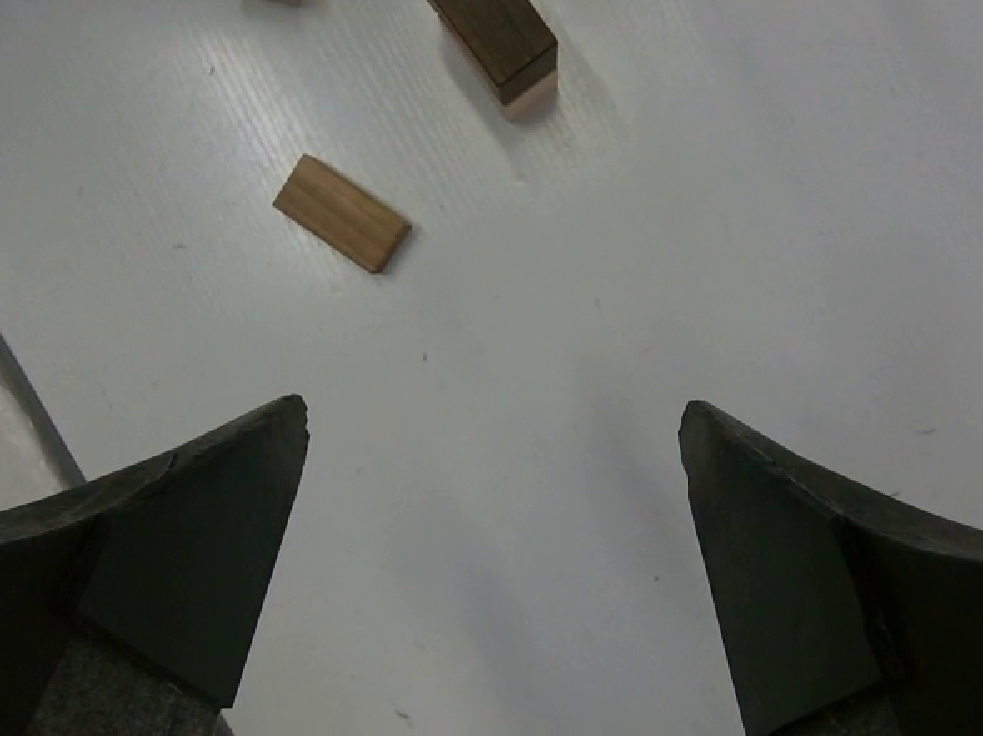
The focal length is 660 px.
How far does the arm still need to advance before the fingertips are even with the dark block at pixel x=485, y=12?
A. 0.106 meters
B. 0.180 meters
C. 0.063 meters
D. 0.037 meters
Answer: B.
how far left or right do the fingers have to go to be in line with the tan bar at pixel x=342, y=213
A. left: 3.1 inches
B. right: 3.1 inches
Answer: A.
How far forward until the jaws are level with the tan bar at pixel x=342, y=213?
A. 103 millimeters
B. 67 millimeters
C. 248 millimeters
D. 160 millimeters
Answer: D.
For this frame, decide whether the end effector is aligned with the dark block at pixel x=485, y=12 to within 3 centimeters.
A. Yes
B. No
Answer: A.
